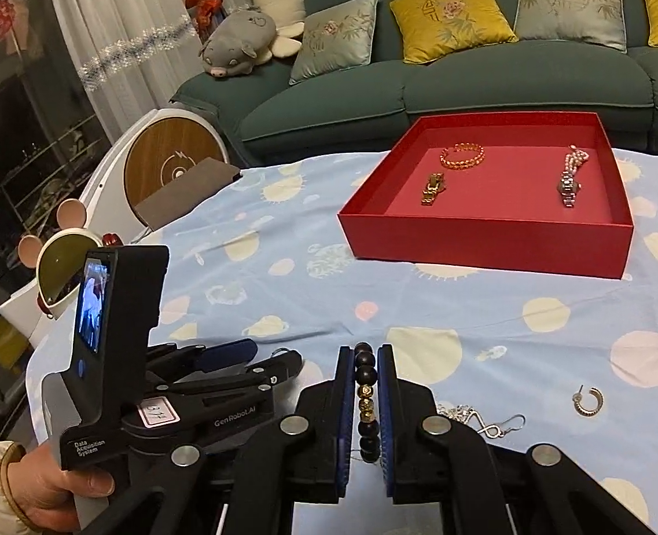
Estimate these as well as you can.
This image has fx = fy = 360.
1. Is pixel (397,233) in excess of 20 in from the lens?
No
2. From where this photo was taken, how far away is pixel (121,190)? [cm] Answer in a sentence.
The camera sees pixel (121,190) at a depth of 103.4 cm.
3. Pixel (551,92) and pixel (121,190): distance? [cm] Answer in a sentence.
Measured point to point, pixel (551,92) and pixel (121,190) are 130.2 cm apart.
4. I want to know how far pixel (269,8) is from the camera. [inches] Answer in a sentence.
In camera coordinates, pixel (269,8) has a depth of 59.8 in.
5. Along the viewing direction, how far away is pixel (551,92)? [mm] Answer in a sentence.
The estimated depth of pixel (551,92) from the camera is 664 mm.
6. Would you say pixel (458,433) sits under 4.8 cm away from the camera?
No
